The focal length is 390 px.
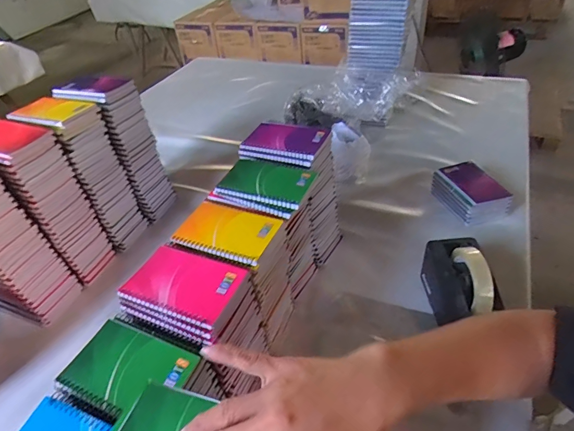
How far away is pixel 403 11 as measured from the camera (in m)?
0.828

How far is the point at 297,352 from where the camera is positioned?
2.003 feet

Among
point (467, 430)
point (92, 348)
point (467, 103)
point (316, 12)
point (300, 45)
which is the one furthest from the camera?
point (300, 45)

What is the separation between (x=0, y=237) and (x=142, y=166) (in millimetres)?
289

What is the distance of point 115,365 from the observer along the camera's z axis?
399mm

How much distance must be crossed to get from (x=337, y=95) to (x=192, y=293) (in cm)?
61.6

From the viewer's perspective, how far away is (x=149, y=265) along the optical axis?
47.5 cm

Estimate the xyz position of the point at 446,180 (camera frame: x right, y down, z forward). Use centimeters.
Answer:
(32.1, -7.0, 78.5)

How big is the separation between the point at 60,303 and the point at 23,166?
250 mm

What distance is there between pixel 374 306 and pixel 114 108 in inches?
22.91

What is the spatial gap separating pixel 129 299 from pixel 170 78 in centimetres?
129.2

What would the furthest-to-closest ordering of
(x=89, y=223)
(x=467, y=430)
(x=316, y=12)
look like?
1. (x=316, y=12)
2. (x=89, y=223)
3. (x=467, y=430)

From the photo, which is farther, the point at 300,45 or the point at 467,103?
the point at 300,45

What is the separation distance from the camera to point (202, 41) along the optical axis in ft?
7.158

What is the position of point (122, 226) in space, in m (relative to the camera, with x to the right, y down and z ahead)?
(-0.334, 0.023, 0.777)

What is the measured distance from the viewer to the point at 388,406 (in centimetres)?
25.7

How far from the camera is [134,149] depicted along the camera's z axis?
2.501ft

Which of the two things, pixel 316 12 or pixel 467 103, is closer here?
pixel 467 103

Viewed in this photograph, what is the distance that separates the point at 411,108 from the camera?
103.3 centimetres

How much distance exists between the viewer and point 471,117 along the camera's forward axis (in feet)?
3.735

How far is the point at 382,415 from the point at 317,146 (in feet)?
1.408

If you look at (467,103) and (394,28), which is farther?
(467,103)

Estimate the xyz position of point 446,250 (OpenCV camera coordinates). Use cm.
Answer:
(24.3, 5.4, 59.4)
